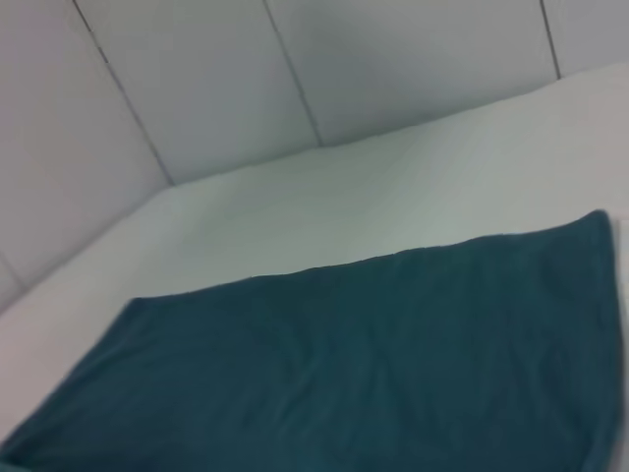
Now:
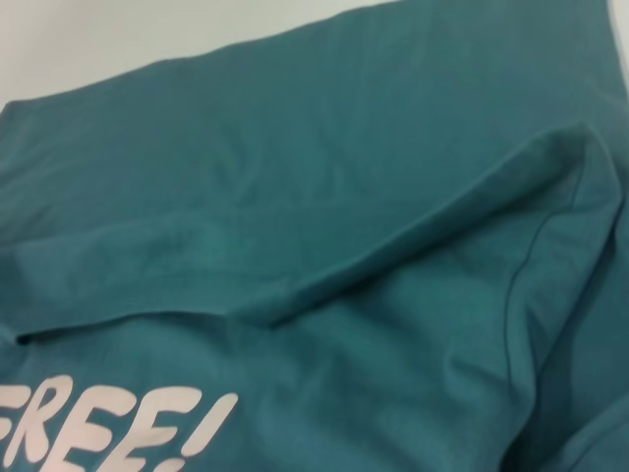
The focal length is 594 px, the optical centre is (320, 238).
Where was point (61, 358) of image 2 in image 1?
out of view
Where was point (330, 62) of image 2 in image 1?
[388, 289]
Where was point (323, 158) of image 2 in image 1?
[370, 365]
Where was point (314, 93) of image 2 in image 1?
[372, 312]
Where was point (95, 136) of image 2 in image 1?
[195, 331]
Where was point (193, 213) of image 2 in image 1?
[258, 400]
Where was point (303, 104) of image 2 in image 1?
[361, 320]
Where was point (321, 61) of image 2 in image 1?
[381, 287]
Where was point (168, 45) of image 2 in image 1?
[265, 265]
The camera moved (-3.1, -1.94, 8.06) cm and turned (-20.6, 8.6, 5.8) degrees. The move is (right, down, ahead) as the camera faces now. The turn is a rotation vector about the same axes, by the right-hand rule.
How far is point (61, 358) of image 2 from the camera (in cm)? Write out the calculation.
In image 1: out of view, so can't triangulate
Estimated depth ≈ 34.5 cm
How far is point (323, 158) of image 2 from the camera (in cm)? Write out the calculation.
In image 1: (370, 365)
Lens distortion: small
Corrected for the turn = (370, 365) rotated by (20.6, -8.6, -5.8) degrees = (281, 148)
Parallax in x = 281 - 323 = -42 px
Pixels from centre = 281 - 320 = -39 px
Depth = (focal length * move right - pixels from centre * move ahead) / parallax = (594 * (-3.1) - (-39) * 8.06) / (-42) = (-1841.4 - (-314.34)) / (-42) = -1527.06 / (-42) = 36.4 cm
